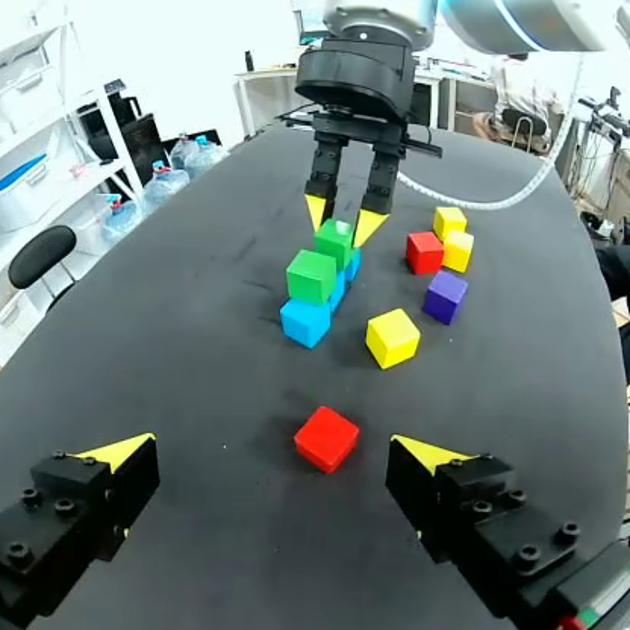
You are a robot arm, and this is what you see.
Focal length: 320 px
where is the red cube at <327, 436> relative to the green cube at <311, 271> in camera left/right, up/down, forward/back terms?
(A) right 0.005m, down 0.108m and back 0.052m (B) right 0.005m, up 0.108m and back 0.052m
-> A
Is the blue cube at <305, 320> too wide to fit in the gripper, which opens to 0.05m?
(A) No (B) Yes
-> A
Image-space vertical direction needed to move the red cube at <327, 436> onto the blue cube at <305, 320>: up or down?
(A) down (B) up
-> B
